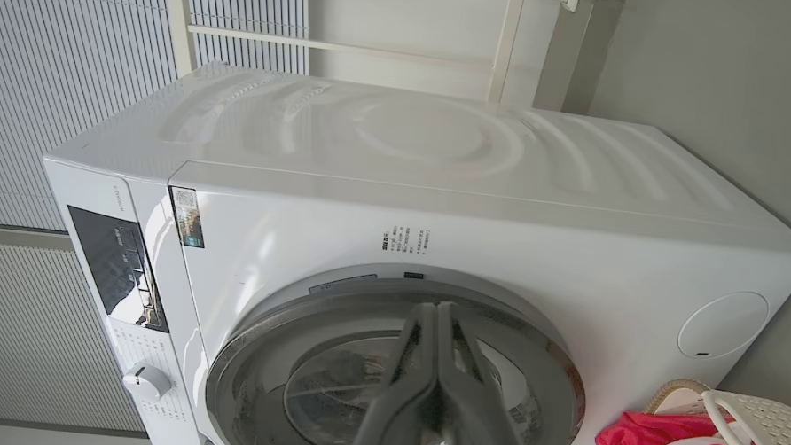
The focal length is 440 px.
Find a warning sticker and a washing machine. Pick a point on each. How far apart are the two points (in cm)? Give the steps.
Warning sticker: pixel (406, 240), depth ≈ 44.3 cm
Washing machine: pixel (287, 205), depth ≈ 42.6 cm
Offset across the image ≈ 12.0 cm
Depth offset = 44.3 − 42.6 = 1.7 cm
Total distance = √(offset across the image² + depth offset²) = √(12.0² + 1.7²) = 12.1 cm
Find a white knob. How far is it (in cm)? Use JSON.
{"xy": [145, 380], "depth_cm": 56.6}
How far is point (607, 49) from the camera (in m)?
1.021
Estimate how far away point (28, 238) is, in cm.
141.0
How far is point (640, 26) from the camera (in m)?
0.888
